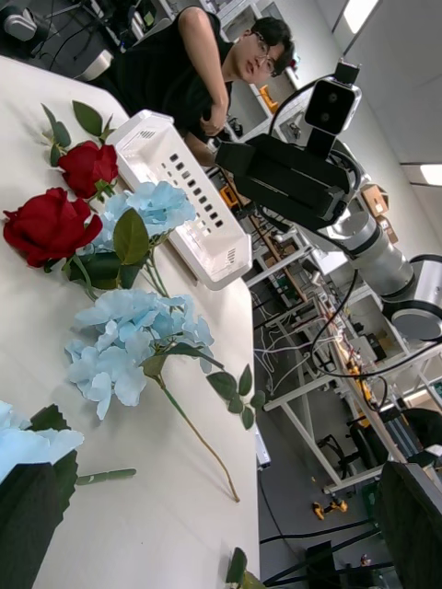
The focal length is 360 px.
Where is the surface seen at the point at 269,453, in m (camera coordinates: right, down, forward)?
(0.362, 1.144, 2.592)

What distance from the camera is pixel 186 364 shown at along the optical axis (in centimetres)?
54.5

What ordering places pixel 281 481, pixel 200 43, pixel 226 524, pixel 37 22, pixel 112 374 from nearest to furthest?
pixel 112 374
pixel 226 524
pixel 200 43
pixel 37 22
pixel 281 481

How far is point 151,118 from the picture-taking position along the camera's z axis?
2.270ft

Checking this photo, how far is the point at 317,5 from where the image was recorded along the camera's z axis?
5.068 meters

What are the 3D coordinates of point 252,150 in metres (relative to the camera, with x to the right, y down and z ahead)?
(0.033, -0.141, 0.350)

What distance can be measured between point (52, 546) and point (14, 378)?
122 millimetres

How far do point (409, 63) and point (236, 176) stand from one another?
5091mm

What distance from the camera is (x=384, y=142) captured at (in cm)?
522.5

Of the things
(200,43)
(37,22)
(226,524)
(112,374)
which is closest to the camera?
(112,374)

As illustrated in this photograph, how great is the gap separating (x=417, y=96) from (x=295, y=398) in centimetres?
390.6

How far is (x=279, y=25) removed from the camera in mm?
1295

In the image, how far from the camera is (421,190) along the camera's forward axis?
5259mm

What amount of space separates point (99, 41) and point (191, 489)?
5034mm

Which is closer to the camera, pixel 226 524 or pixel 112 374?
pixel 112 374

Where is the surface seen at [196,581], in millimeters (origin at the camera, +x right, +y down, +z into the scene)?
(-21, 270, 335)

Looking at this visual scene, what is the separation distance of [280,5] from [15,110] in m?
6.126

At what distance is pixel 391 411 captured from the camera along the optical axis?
2755 millimetres

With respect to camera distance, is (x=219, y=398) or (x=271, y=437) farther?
(x=271, y=437)

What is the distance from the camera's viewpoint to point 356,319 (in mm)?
5035

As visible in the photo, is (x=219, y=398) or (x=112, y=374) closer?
(x=112, y=374)

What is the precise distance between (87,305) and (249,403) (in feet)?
1.217

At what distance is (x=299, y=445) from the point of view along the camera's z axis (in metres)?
3.216
